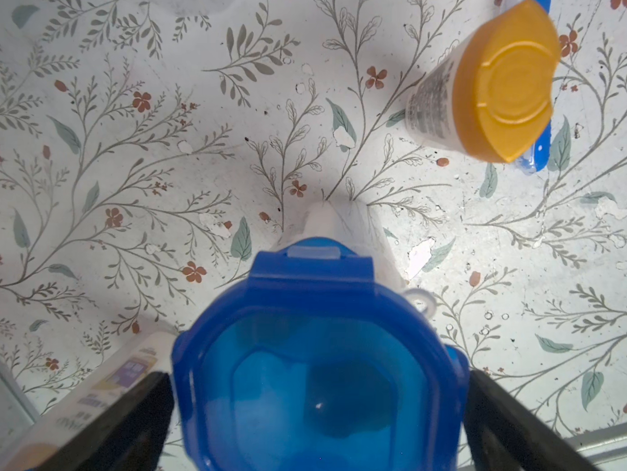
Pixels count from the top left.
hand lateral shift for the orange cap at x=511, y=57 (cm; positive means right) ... 5.6
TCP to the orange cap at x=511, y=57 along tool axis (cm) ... 3.8
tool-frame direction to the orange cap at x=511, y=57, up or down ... up
